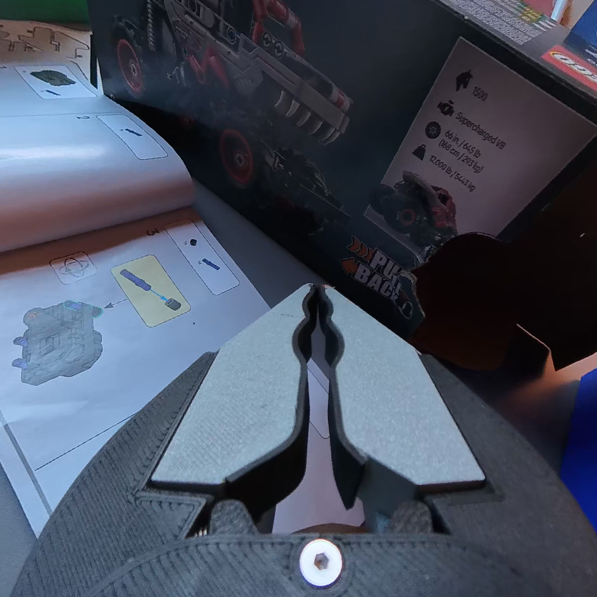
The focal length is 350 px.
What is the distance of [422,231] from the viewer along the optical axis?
16.2 centimetres

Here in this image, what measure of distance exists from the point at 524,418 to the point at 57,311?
0.260 m

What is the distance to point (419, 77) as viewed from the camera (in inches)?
5.17

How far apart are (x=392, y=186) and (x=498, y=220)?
1.86 inches

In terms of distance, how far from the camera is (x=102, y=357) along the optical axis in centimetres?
16.1

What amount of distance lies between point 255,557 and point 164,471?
0.026 m

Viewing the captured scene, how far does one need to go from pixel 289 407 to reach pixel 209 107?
0.602 ft

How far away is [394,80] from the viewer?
137mm

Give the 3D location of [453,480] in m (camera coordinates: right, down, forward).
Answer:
(0.029, 0.034, 0.061)

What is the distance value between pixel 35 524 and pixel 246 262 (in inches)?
5.89

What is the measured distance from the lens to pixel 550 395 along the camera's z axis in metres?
0.218

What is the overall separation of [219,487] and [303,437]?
0.065 ft

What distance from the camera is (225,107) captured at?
0.640ft

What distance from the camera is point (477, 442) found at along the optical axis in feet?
0.223

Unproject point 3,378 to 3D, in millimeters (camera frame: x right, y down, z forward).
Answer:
(-117, 33, 147)

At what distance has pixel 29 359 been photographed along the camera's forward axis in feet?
0.504

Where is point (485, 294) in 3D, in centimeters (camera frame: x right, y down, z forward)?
(13.2, -0.2, 23.7)

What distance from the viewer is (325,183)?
0.181m
